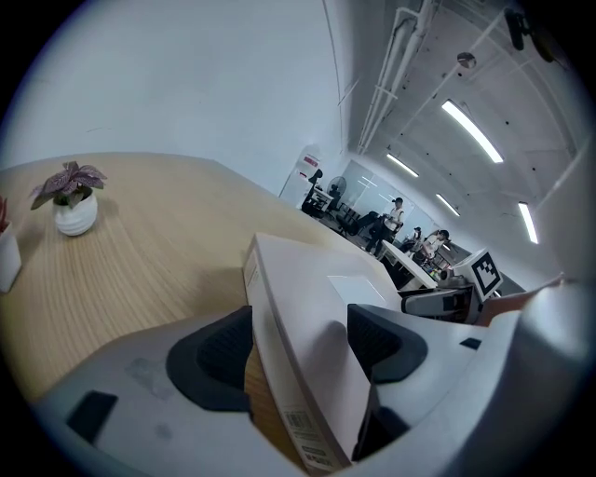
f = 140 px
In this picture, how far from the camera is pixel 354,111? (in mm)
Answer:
2270 mm
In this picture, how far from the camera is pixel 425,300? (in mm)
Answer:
133 mm
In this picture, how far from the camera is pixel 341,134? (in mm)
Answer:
2634 mm
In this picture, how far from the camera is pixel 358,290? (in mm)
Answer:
128 mm
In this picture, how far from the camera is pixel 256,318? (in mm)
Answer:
114 mm
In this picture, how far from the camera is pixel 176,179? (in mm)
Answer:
271 mm
